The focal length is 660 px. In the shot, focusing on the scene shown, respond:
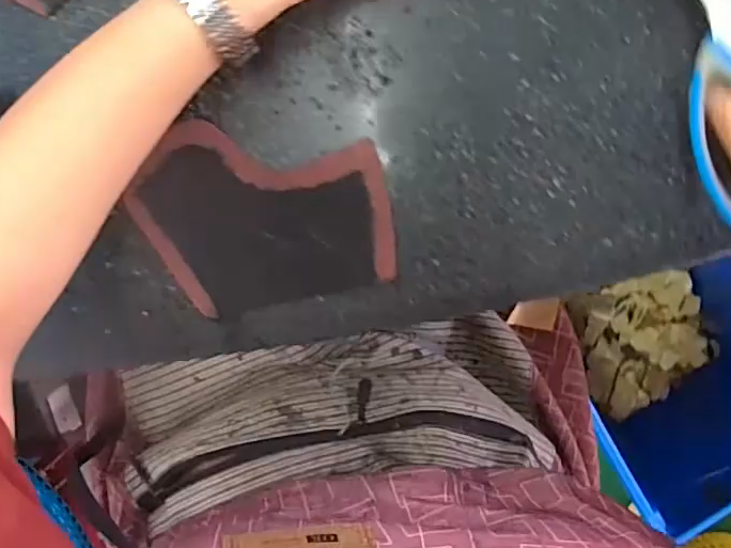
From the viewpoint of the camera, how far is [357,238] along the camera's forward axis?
12.13 inches

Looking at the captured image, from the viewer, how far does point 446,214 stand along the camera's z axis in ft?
1.019

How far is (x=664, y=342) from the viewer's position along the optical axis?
89.5 cm

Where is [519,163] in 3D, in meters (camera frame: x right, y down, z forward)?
(0.073, -0.052, 0.304)

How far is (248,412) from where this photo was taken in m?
0.387

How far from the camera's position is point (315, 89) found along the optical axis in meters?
0.301

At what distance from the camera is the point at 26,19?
29.3cm

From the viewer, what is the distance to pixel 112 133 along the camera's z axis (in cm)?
23.7

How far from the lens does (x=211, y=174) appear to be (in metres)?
0.309

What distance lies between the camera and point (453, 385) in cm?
40.4
